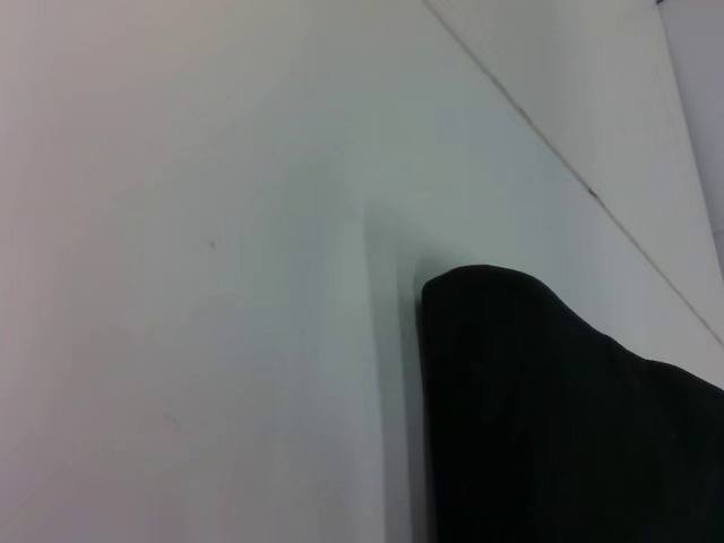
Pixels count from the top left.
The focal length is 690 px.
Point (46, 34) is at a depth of 0.150 m.
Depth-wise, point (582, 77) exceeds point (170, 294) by 0.350 m.
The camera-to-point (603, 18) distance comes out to 0.628 m.
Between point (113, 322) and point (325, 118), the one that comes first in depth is point (113, 322).
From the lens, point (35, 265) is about 0.133 m away.
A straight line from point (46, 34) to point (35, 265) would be 0.053 m long.
